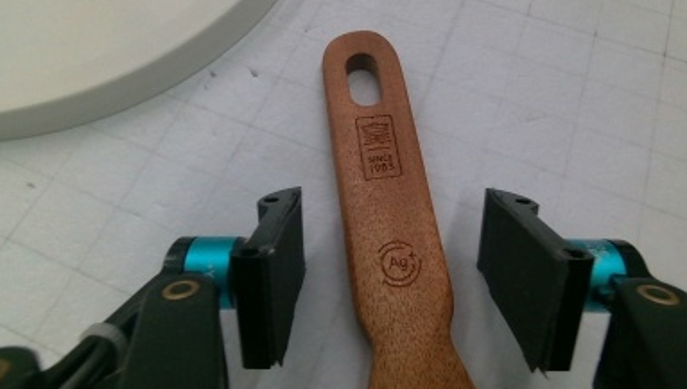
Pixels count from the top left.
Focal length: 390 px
Checking the wooden spatula at column 388, row 246 against the white gridded mat at column 605, row 121, the one with less depth is the wooden spatula.
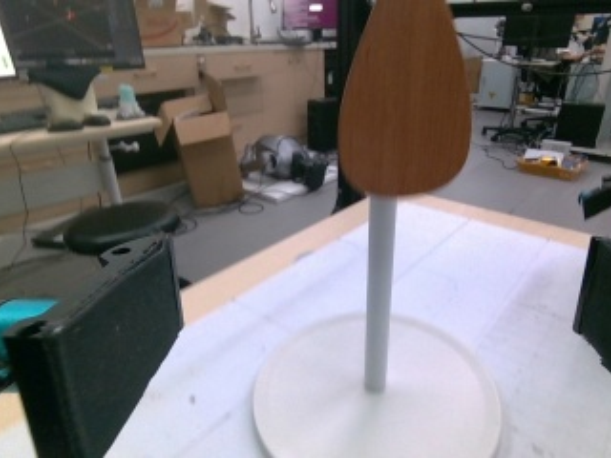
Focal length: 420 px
Checking the pole at column 380, row 287 against the spot at pixel column 21, row 123, the one with less depth is the pole at column 380, row 287.
